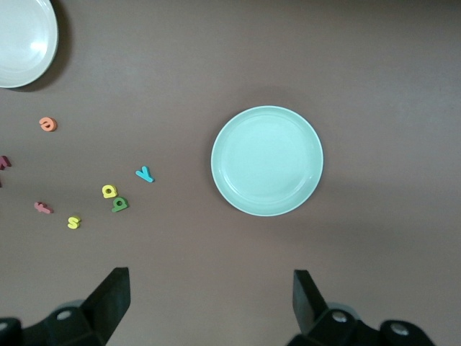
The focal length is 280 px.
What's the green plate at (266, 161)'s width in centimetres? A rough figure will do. Around 20 cm.
